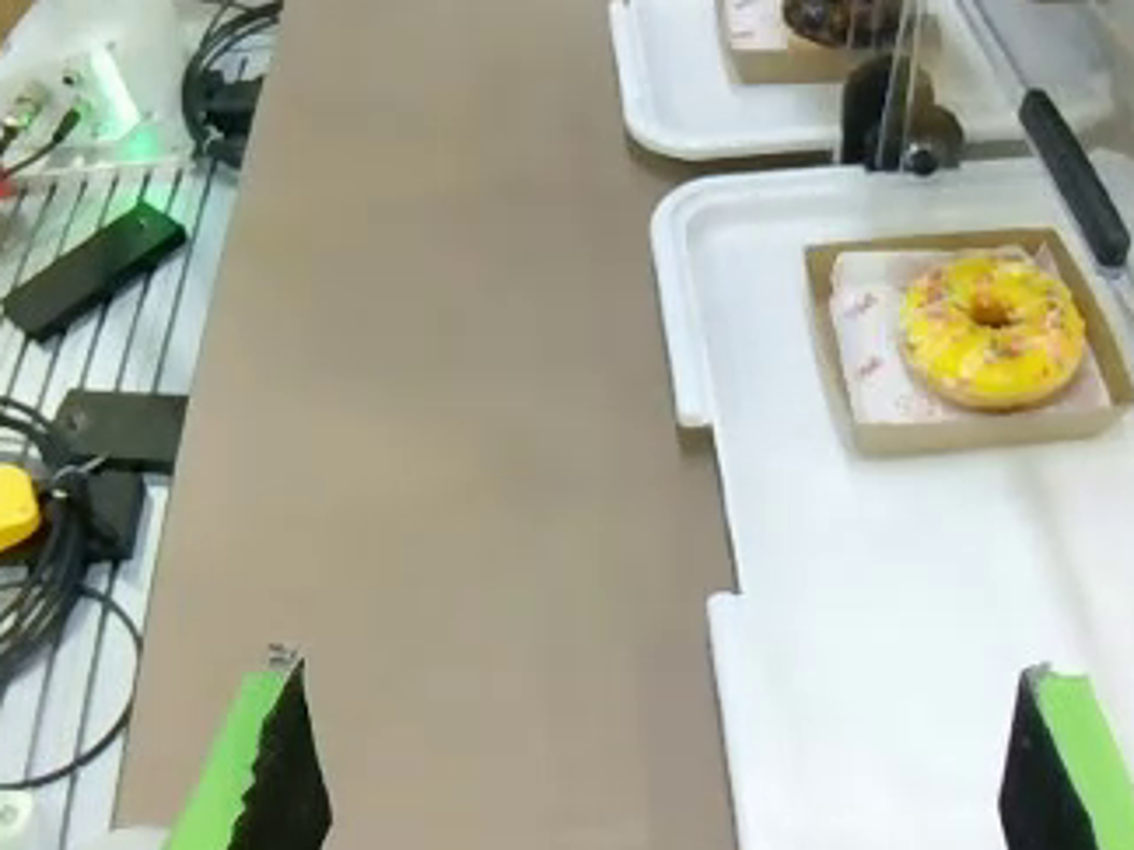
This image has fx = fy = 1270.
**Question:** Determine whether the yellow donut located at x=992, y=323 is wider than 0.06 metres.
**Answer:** yes

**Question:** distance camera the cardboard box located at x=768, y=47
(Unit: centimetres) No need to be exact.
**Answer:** The camera is 81 centimetres from the cardboard box located at x=768, y=47.

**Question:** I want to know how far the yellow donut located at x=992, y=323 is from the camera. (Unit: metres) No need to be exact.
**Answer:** 0.62 metres.

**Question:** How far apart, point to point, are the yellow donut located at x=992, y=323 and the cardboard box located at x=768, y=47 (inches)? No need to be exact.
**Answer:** 11 inches or so.

